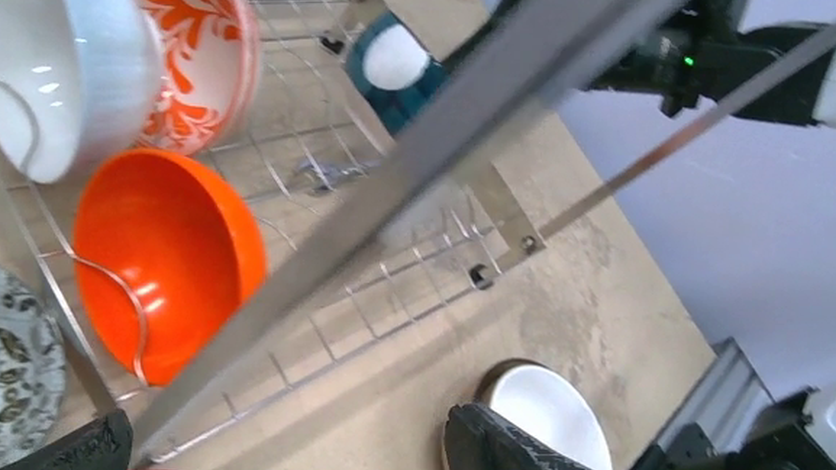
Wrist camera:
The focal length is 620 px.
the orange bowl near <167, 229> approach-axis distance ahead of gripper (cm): 16.2
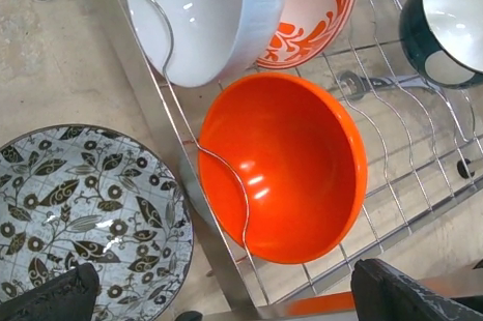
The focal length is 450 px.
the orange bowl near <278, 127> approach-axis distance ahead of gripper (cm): 12.5
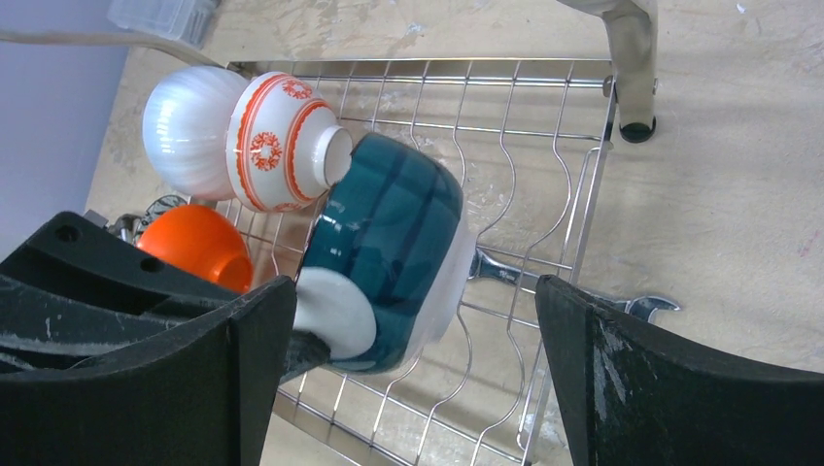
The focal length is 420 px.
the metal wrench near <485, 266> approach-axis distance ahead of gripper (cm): 11.1
